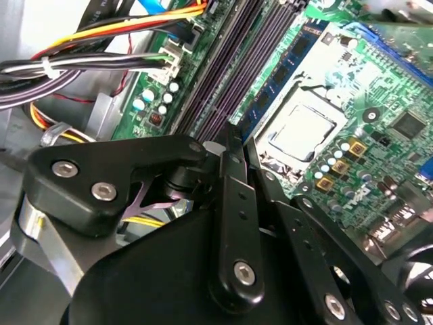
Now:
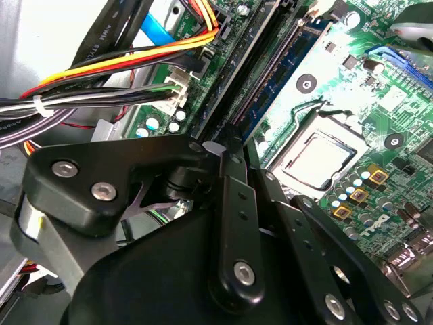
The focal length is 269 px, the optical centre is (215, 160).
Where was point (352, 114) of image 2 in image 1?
[331, 88]
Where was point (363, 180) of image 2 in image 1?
[344, 152]
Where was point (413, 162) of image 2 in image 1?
[390, 136]
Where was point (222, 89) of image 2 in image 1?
[211, 62]
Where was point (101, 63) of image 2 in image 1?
[104, 27]
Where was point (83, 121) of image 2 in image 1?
[84, 96]
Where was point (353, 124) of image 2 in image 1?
[333, 98]
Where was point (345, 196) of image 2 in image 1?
[327, 167]
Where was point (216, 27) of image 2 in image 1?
[204, 2]
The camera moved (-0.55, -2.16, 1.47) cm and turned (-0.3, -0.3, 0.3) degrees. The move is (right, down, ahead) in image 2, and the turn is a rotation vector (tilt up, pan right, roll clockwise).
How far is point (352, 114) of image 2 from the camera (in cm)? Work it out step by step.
Same point in image 1: (331, 88)
Lens distortion: small
With the camera's turn undone = (331, 88) rotated by (0.3, 0.3, -0.3) degrees = (332, 86)
Disparity in y = 86 - 114 = -28 px
Pixels from centre = 86 - 160 = -74 px
Depth = (focal length * move down - pixels from centre * move ahead) / disparity = (269 * (-2.16) - (-74) * 1.47) / (-28) = (-581.04 - (-108.78)) / (-28) = -472.26 / (-28) = 16.9 cm
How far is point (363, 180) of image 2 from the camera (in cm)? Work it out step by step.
Same point in image 1: (344, 152)
Lens distortion: small
With the camera's turn undone = (344, 152) rotated by (0.3, 0.3, -0.3) degrees = (346, 150)
Disparity in y = 150 - 180 = -30 px
Pixels from centre = 150 - 160 = -10 px
Depth = (focal length * move down - pixels from centre * move ahead) / disparity = (269 * (-2.16) - (-10) * 1.47) / (-30) = (-581.04 - (-14.7)) / (-30) = -566.34 / (-30) = 18.9 cm
